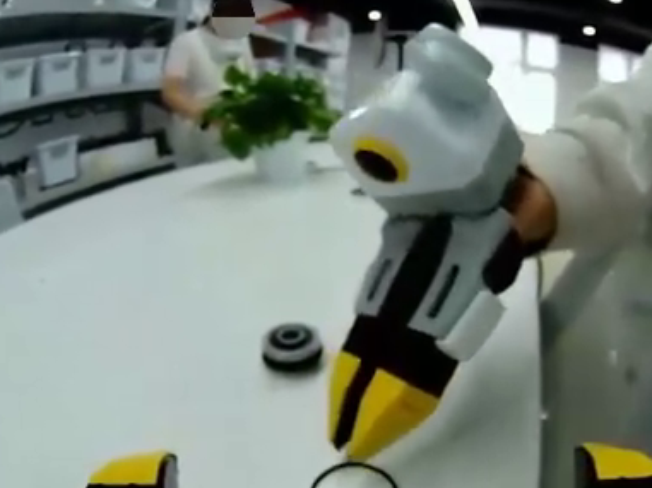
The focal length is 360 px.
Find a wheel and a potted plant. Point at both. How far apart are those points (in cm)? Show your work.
Wheel: pixel (293, 348), depth ≈ 23.9 cm
Potted plant: pixel (269, 115), depth ≈ 76.3 cm
Gap in the image plane ≈ 48.1 cm
Depth gap = 76.3 - 23.9 = 52.4 cm
Straight-line distance = sqrt(gap in the image plane^2 + depth gap^2) = sqrt(48.1^2 + 52.4^2) = 71.1 cm
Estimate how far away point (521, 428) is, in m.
0.201
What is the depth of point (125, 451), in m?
0.163
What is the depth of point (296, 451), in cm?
18.4
